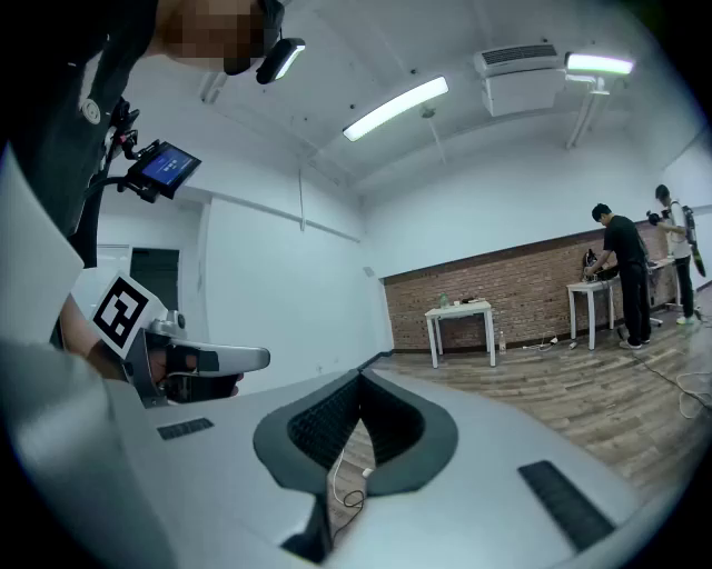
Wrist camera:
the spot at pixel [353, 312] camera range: 2.5 m
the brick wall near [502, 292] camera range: 2.0 m
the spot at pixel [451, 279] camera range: 2.4 m
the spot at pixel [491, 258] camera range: 2.1 m
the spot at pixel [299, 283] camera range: 1.8 m
